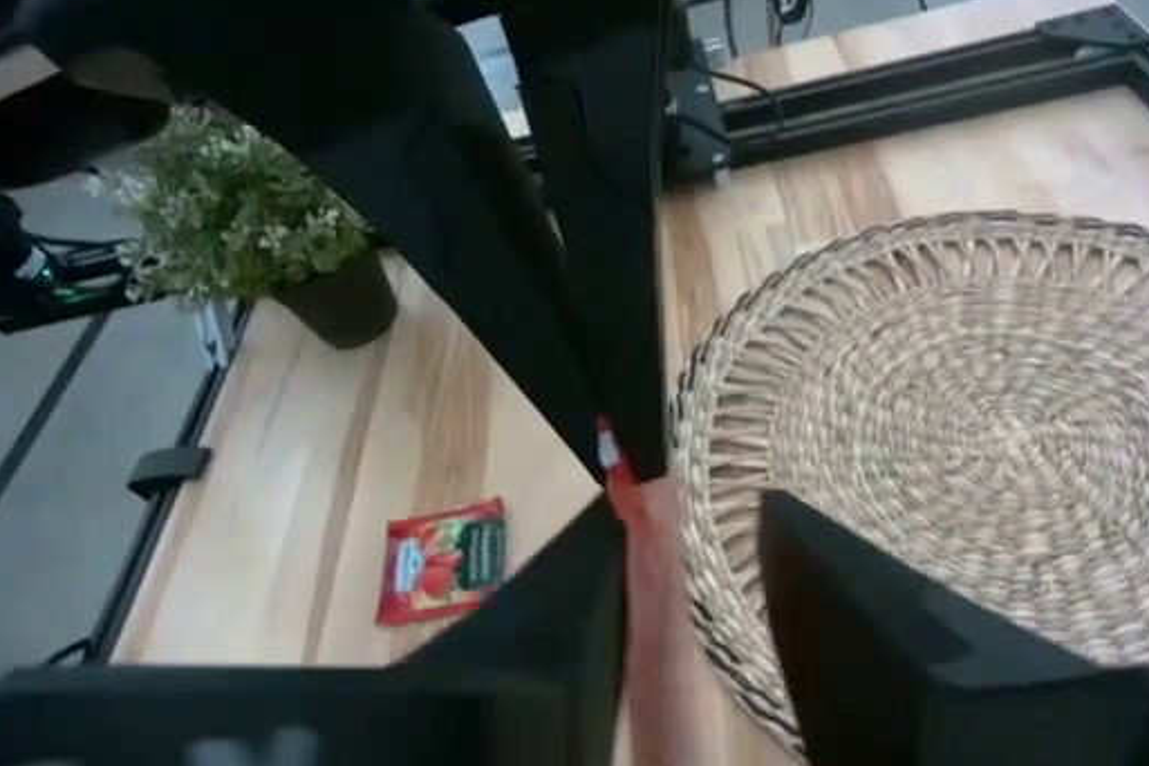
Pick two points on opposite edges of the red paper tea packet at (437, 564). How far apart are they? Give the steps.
Actual span ≈ 7.4 cm
Opposite edges: (383, 577), (505, 549)
Span in pixels = √((505 - 383)² + (577 - 549)²) = 125 px
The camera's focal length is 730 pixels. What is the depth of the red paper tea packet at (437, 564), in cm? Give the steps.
Depth = focal length · actual span / span in pixels = 730 · 7.4 / 125 = 43.2 cm
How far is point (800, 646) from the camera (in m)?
0.087
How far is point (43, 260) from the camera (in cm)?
65.5
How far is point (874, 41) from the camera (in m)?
0.609
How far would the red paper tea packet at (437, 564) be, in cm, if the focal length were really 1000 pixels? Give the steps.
Depth = focal length · actual span / span in pixels = 1000 · 7.4 / 125 = 59.2 cm
